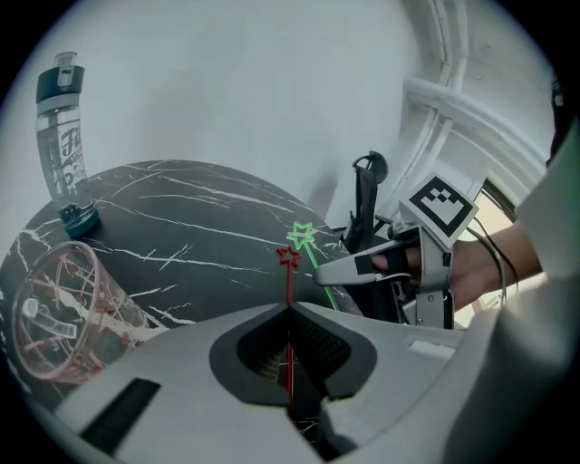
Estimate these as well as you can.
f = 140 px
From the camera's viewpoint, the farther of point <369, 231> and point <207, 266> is point <369, 231>.
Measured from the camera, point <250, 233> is 23.9 centimetres away.
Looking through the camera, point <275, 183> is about 83.9 centimetres away.
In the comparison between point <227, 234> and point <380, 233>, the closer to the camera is point <227, 234>.
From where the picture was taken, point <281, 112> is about 55.9 centimetres away.
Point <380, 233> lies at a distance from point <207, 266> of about 160.8 centimetres.
